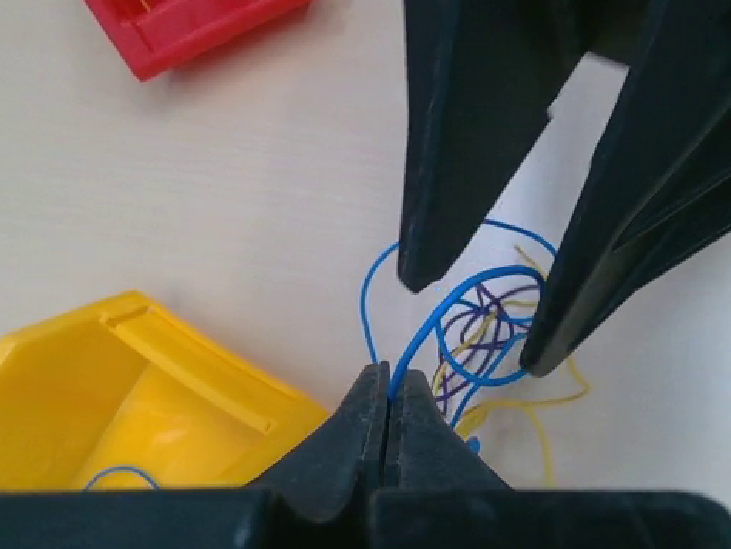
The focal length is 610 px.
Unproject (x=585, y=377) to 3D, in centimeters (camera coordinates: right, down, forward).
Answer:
(9.9, 4.6, 26.2)

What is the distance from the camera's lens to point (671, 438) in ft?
0.801

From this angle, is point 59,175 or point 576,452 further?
point 59,175

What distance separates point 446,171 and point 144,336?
0.186 meters

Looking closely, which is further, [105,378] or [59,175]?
[59,175]

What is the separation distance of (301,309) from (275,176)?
0.078m

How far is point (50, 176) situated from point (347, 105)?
0.602ft

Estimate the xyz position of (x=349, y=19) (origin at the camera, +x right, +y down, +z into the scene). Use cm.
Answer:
(-0.9, -14.7, 35.9)

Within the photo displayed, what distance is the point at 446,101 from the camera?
12.7 centimetres

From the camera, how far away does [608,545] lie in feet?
0.098

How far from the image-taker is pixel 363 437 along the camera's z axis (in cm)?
9.6

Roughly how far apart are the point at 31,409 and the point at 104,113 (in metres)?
0.193

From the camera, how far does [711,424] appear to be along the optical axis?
242 mm

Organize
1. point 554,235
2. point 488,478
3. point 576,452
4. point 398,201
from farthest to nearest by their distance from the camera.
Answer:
point 398,201 → point 554,235 → point 576,452 → point 488,478

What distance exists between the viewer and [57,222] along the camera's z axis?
36.4 cm

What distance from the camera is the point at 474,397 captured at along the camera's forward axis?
0.271m

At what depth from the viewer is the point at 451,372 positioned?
275 mm

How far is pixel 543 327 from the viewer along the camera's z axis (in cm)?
12.5

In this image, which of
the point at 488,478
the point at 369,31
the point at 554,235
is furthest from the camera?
the point at 369,31

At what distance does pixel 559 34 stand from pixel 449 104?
0.041 metres

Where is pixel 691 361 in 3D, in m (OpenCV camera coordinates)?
(0.144, 0.038, 0.252)

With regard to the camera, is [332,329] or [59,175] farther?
[59,175]

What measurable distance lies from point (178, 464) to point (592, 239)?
0.247 metres
